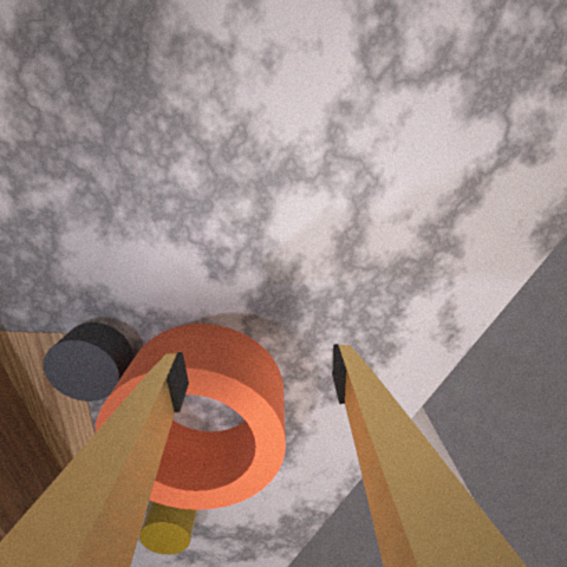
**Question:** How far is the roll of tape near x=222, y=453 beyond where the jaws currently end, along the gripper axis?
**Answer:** 4.9 centimetres

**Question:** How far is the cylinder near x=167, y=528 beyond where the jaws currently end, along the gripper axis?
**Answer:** 4.4 centimetres

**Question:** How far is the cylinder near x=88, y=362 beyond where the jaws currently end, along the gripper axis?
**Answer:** 5.2 centimetres

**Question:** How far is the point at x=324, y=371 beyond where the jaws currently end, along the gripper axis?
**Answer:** 7.1 centimetres

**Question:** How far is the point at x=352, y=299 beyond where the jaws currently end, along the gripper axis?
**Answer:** 7.4 centimetres

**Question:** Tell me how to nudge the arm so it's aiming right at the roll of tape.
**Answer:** left 3.0 centimetres; down 11.6 centimetres

